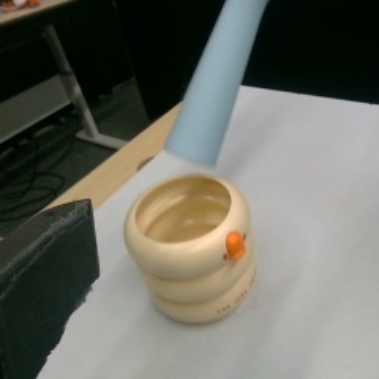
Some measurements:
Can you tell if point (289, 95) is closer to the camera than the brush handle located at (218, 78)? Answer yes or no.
No
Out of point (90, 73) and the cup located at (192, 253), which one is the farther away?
point (90, 73)
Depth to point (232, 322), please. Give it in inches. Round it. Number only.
12
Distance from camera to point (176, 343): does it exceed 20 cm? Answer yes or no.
Yes
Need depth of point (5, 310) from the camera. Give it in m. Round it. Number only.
0.06
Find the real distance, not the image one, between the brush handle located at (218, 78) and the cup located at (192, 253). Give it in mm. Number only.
123
